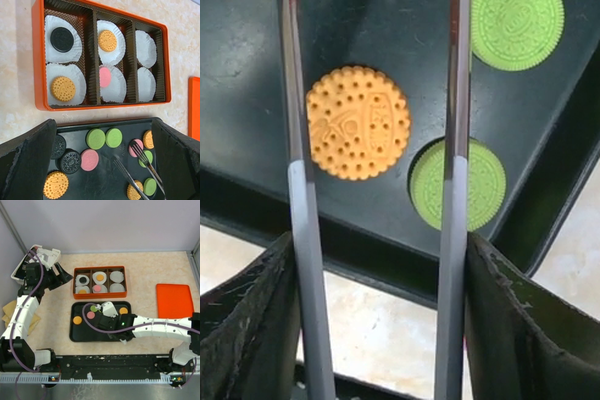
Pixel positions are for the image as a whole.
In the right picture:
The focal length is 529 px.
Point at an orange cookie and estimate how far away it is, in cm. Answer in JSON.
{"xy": [357, 123], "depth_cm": 22.4}
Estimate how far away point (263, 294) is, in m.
0.099
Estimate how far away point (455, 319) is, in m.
0.127
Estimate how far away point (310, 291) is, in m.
0.125
